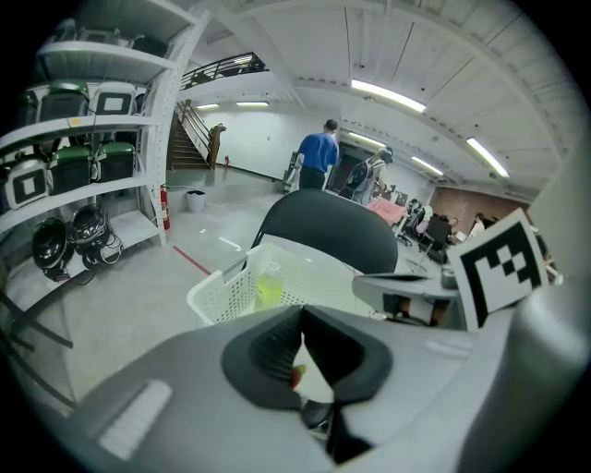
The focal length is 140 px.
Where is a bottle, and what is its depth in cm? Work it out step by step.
Pixel: (270, 285)
Opposite edges: (256, 284), (282, 287)
Size in the image = sqrt((282 - 256)**2 + (287 - 284)**2) = 26 px
Actual size ~ 5.8 cm
Distance from the camera = focal length * actual size / size in the image = 140 * 5.8 / 26 = 31.2 cm
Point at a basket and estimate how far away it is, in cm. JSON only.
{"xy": [216, 299], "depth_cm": 24.2}
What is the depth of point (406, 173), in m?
4.330
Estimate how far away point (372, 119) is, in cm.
289.0
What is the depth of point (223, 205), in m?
2.101
